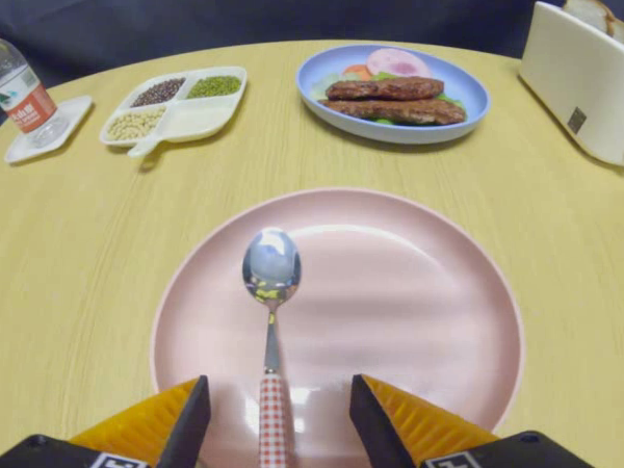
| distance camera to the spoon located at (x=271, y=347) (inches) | 6.8 |
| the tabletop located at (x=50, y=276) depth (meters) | 0.216 |
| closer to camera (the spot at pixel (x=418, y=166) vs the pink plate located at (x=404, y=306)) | pink plate located at (x=404, y=306) |
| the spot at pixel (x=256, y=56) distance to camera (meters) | 0.427 |
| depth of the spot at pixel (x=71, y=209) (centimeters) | 26.1 |
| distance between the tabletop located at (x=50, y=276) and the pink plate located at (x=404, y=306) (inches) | 10.8 |
